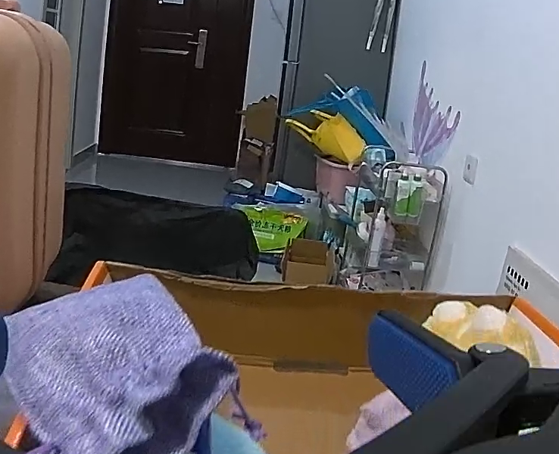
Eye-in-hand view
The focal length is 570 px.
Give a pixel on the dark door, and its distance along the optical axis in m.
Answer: (178, 34), 4.39m
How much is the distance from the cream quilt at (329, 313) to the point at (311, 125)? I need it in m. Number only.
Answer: Not found.
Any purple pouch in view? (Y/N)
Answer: Y.
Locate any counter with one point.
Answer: No counter visible.
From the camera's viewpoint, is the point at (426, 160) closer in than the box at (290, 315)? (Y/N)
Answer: N.
